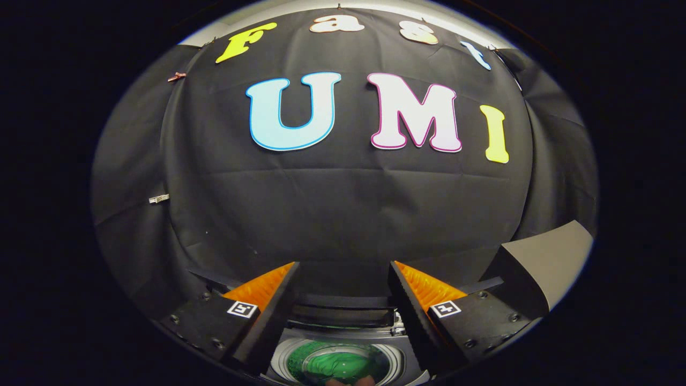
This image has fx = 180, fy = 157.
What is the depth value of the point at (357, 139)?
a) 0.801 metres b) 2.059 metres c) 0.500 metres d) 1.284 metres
c
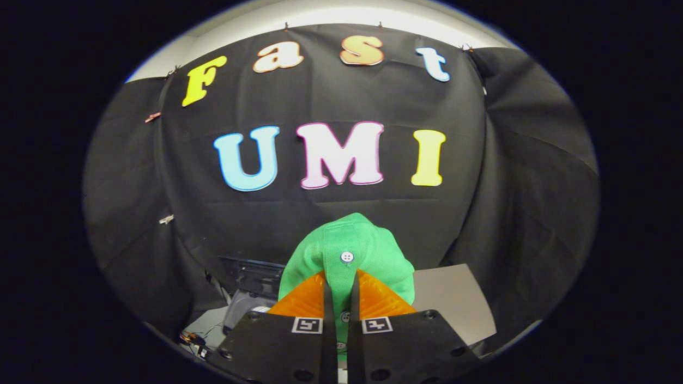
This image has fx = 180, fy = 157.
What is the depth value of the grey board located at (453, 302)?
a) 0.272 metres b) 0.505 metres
a
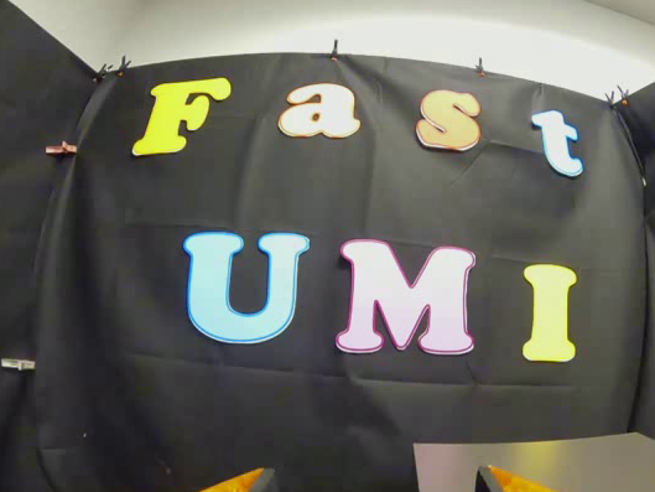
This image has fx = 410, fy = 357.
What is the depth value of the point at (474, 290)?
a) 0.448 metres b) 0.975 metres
b
